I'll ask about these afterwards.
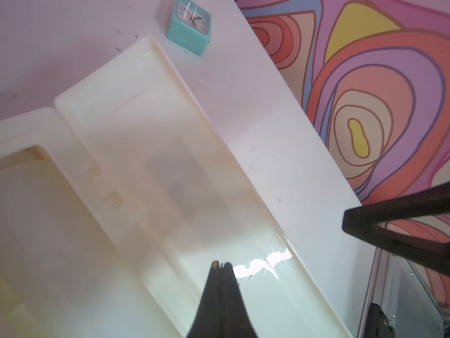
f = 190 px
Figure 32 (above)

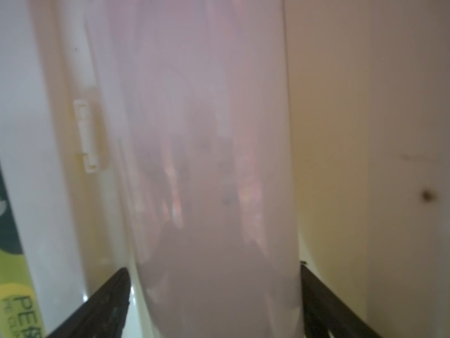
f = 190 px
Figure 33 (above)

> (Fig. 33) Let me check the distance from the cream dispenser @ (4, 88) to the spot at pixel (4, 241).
I get 6.0 centimetres.
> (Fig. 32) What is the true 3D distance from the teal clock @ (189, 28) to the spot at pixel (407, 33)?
Somewhere around 35.0 centimetres.
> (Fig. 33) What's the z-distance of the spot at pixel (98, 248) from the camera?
8.4 centimetres or so.
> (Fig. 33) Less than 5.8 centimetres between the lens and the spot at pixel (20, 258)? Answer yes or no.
no
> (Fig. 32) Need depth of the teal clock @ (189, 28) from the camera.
That's 26.4 centimetres.
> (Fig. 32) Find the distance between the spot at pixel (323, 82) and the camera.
Roughly 42.1 centimetres from the viewpoint.
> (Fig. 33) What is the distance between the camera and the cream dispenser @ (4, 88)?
Around 6.8 centimetres.
